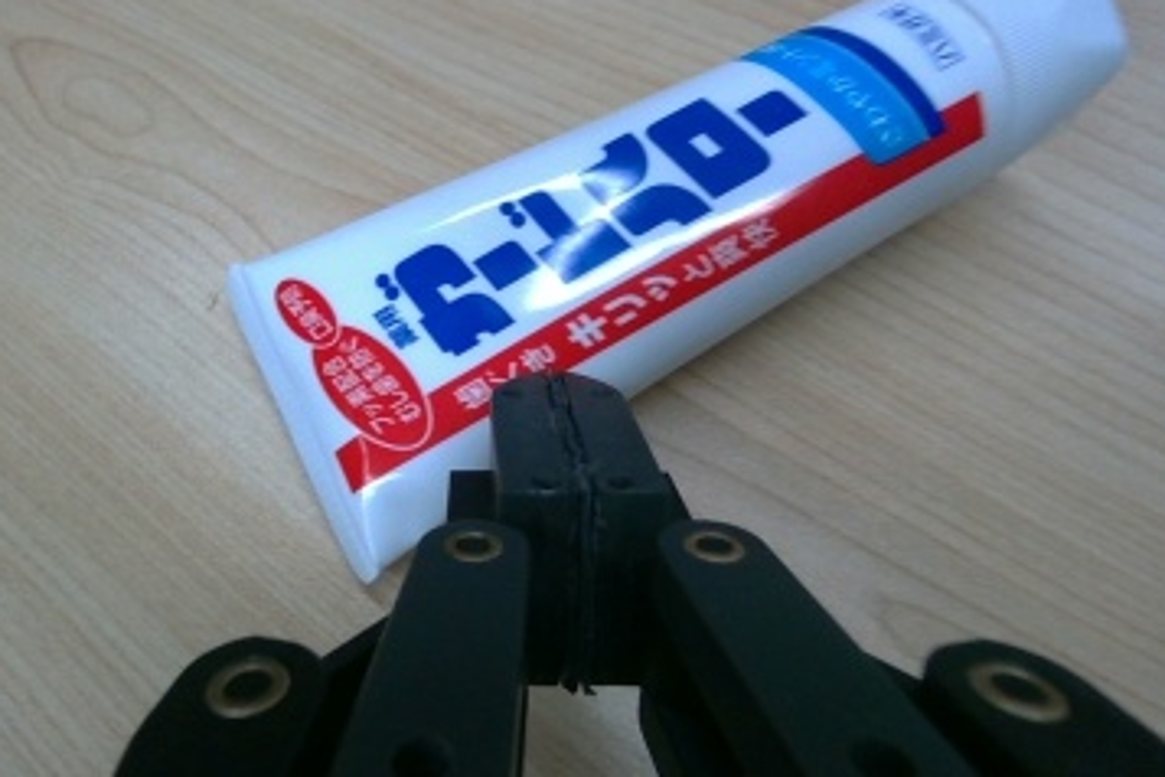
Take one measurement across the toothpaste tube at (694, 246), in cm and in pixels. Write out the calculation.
Physical size: about 15.5 cm
Edges: (289, 429), (1125, 52)
Apparent size = sqrt((1125 - 289)^2 + (429 - 52)^2) = 917 px
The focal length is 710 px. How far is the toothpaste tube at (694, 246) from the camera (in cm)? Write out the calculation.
Depth = focal length * physical size / apparent size = 710 * 15.5 / 917 = 12.0 cm
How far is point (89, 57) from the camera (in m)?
0.163
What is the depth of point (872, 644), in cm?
11.3
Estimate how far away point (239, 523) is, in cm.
12.1
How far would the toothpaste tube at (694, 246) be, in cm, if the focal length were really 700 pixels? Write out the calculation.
Depth = focal length * physical size / apparent size = 700 * 15.5 / 917 = 11.8 cm
